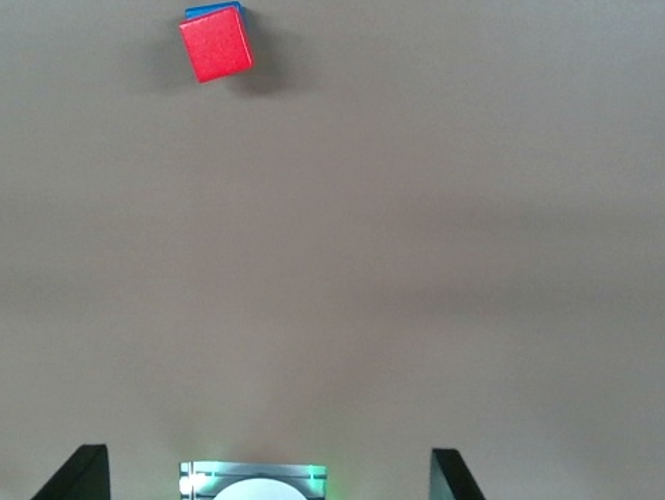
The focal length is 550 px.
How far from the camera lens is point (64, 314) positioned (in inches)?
24.37

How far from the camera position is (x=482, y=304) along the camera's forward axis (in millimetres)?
652

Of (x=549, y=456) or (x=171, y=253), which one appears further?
(x=549, y=456)

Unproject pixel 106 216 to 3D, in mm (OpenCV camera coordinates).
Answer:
(-246, -36, 586)

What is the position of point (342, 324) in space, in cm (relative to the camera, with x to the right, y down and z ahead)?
(1.1, 8.8, 64.7)

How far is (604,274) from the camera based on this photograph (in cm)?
65.0

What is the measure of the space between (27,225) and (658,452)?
84.6 cm

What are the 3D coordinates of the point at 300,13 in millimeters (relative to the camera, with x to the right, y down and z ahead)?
(-32, -230, 536)

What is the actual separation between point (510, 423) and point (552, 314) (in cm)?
15.8

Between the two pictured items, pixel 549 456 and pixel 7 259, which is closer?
pixel 7 259

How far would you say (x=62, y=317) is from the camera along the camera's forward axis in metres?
0.620

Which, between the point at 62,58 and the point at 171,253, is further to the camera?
the point at 171,253

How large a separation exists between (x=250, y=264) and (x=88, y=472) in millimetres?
486

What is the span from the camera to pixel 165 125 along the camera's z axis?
0.560 m

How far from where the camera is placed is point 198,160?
0.574m

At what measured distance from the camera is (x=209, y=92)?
55.3 centimetres

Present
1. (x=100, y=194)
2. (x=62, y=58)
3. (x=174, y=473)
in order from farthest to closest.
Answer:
(x=174, y=473) > (x=100, y=194) > (x=62, y=58)

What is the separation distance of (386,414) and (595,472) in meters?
0.310

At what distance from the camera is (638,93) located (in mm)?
584

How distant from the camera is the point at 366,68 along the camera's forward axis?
557 mm

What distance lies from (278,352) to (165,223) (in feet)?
0.662

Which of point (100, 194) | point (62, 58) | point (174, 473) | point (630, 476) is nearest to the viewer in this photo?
point (62, 58)

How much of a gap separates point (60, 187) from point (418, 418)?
1.663ft
